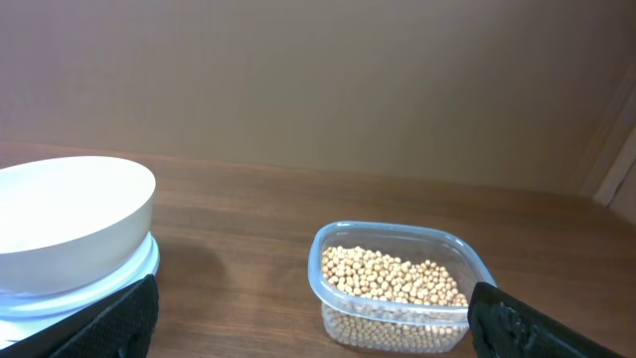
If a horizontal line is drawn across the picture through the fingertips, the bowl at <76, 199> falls above it.
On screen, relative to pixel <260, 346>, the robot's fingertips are higher.
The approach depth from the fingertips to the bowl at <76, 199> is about 24 centimeters.
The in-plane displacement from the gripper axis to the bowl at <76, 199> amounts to 27 centimeters left and 10 centimeters down.
